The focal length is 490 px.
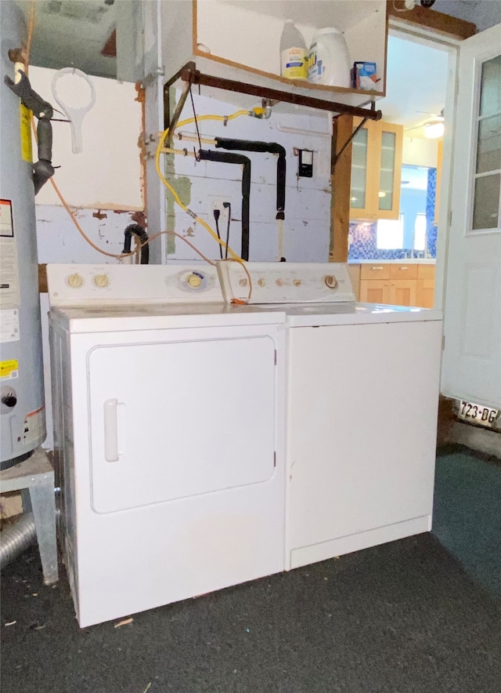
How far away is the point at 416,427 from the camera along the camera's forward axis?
1.80m

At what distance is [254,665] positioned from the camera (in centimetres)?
124

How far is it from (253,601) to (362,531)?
1.59ft

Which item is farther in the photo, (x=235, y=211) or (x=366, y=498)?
(x=235, y=211)

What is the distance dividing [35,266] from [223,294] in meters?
0.68

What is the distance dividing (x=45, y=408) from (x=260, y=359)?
0.79 metres

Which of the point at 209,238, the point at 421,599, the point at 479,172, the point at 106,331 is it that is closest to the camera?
the point at 106,331

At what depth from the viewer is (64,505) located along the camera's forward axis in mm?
1534

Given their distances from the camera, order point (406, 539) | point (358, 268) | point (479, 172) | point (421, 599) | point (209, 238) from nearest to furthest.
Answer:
point (421, 599), point (406, 539), point (209, 238), point (479, 172), point (358, 268)

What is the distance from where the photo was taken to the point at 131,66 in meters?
2.13

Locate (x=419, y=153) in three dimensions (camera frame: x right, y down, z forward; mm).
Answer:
(2005, -2283, 5770)

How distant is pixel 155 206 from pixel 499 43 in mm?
2002

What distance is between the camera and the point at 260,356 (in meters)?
1.48

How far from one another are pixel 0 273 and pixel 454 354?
2438 millimetres

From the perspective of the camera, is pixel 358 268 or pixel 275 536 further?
pixel 358 268

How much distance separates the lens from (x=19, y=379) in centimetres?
147

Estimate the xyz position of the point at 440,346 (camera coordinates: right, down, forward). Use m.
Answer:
(0.70, 0.00, 1.80)

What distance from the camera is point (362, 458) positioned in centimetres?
170

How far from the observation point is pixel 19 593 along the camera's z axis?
151 centimetres

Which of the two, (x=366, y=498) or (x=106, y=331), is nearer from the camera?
(x=106, y=331)

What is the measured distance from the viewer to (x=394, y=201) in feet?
17.3

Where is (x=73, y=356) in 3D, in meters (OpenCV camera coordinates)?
(-0.45, 0.02, 1.23)

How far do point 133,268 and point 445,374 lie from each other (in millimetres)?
2025
